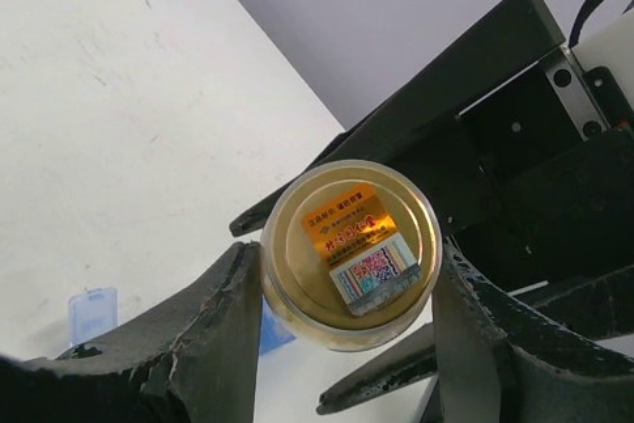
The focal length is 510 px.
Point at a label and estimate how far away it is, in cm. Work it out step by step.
Location: (354, 235)
Edge pixels: (332, 199), (390, 297)
Apparent size = sqrt((390 - 332)^2 + (297 - 199)^2) = 114 px
True size: about 2.5 cm
Distance = focal length * true size / apparent size = 510 * 2.5 / 114 = 11.2 cm
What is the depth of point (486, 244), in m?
0.197
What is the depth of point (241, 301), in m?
0.103
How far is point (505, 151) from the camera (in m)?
0.187
